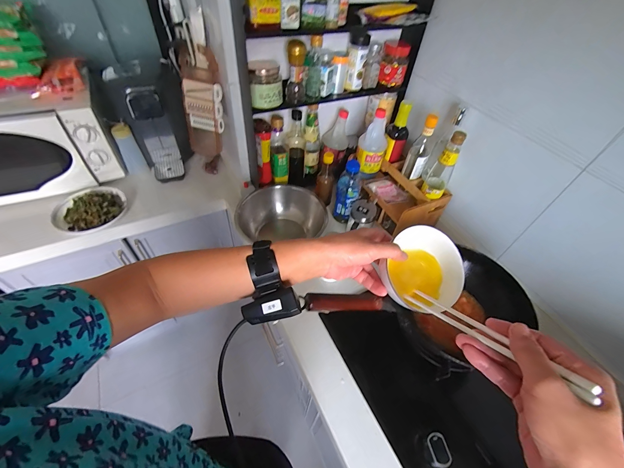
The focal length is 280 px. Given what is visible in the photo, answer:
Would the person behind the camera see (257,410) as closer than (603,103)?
No

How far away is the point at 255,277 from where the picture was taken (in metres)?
0.348

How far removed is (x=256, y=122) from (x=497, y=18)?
2.122 feet

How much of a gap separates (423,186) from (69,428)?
84.5cm

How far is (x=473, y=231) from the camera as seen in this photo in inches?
34.75

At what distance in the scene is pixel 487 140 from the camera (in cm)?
82.0

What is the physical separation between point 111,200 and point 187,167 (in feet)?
0.874

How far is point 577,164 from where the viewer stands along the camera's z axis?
69.3 cm

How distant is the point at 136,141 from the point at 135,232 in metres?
0.296

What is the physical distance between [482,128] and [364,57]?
397mm

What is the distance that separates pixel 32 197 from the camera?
87.2 centimetres

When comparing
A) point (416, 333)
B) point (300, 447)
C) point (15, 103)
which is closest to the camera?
point (416, 333)

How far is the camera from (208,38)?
0.712 metres

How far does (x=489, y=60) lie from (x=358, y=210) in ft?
1.686

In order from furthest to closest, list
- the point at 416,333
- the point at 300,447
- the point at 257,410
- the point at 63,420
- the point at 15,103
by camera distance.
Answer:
the point at 257,410
the point at 300,447
the point at 15,103
the point at 416,333
the point at 63,420

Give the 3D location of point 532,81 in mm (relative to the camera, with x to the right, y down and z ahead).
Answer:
(560, -387, 715)

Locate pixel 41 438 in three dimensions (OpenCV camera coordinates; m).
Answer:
(-0.181, 0.137, 0.188)

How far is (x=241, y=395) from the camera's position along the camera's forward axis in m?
1.331

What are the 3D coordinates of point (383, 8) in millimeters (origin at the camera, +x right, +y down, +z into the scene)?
(178, -558, 697)

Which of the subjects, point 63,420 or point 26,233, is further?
point 26,233

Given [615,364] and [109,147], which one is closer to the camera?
[615,364]

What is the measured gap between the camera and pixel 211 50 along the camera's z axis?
2.340 feet

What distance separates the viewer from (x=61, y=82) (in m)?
0.770
